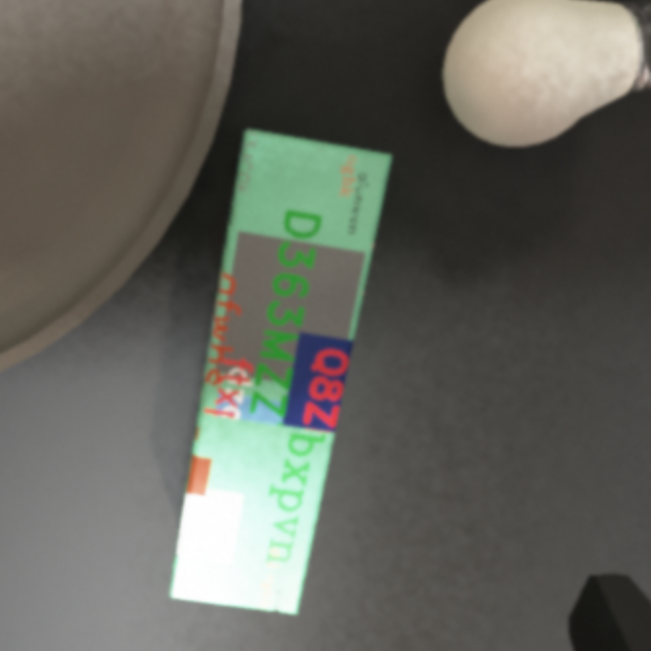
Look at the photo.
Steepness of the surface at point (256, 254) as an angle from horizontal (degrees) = 0
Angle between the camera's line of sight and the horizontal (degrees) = 75
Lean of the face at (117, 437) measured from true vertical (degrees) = 90
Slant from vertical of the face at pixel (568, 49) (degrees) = 74
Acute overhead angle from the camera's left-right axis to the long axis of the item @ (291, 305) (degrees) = 79
